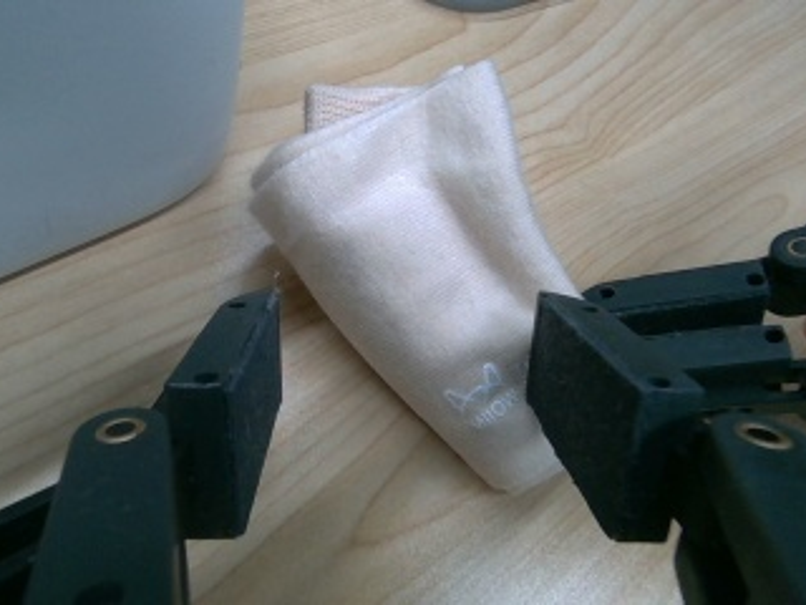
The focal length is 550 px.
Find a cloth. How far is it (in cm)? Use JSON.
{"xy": [394, 207], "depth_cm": 10.9}
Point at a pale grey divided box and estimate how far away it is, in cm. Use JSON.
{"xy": [26, 117], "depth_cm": 8.7}
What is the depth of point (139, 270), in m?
0.129
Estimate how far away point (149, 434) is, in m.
0.064
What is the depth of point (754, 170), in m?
0.204
